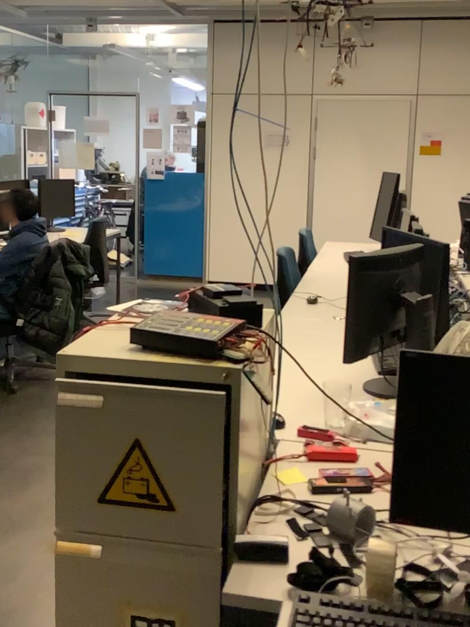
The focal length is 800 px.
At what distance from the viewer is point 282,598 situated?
4.79 feet

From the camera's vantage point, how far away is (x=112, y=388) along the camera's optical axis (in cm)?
168

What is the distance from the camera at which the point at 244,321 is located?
1998mm

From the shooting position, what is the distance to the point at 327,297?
2.59 meters

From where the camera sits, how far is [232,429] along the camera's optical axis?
1739 millimetres

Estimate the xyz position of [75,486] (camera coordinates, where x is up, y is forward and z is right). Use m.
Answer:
(-0.36, 1.72, -0.34)

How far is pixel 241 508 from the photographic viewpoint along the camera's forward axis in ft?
6.08

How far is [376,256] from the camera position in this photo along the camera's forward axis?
268 cm

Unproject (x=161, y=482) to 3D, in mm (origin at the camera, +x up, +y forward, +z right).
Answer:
(-348, 1684, -152)

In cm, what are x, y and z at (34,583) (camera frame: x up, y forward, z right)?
(-94, 287, -70)

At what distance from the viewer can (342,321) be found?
8.59ft

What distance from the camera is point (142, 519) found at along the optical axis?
5.61 feet
